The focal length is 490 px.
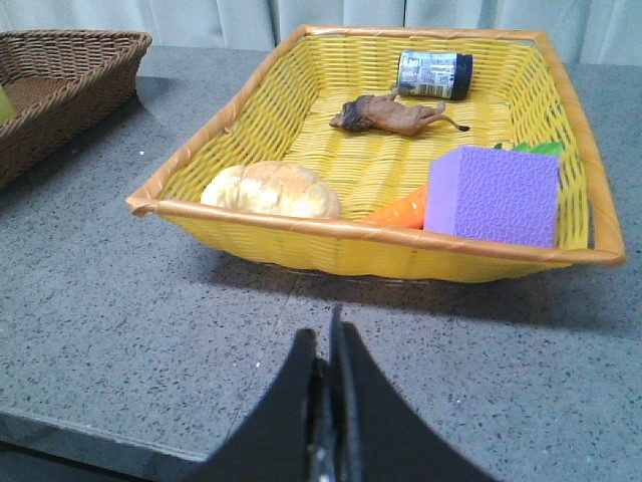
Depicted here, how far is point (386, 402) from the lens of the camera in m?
0.080

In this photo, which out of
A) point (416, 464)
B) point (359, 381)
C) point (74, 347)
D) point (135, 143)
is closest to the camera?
point (416, 464)

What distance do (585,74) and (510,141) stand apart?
24.4cm

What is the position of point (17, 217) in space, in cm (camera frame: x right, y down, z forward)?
(-26.0, -1.0, 43.1)

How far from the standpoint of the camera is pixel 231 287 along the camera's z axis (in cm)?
35.0

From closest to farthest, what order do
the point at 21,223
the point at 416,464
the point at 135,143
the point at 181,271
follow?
1. the point at 416,464
2. the point at 181,271
3. the point at 21,223
4. the point at 135,143

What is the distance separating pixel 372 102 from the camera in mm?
500

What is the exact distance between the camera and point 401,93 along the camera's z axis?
559 millimetres

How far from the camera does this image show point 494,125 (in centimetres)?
51.5

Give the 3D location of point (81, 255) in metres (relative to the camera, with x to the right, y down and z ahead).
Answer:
(-0.183, 0.020, 0.386)

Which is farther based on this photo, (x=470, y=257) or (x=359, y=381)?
(x=470, y=257)

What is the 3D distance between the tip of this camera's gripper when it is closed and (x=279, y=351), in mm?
193

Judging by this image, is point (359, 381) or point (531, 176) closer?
point (359, 381)

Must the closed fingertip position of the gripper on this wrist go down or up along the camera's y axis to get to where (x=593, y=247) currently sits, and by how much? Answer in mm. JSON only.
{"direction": "up", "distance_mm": 22}

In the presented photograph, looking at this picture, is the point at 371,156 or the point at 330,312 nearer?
the point at 330,312

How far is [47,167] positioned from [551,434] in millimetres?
489

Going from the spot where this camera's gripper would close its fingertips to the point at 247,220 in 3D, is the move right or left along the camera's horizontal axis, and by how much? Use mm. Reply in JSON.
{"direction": "left", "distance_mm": 44}

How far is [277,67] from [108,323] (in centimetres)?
31.6

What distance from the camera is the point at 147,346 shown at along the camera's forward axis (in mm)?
310

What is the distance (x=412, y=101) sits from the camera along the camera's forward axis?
556 mm

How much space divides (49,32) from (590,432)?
0.725 m

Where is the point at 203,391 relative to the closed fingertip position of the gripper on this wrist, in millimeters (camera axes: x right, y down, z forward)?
(-68, 60, 166)

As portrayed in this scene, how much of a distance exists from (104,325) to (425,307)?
21.1 cm

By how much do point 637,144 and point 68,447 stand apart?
541mm

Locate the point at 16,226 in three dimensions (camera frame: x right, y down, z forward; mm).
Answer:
(-254, -2, 420)

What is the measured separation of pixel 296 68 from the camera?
55.2cm

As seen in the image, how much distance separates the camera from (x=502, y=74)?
0.558 metres
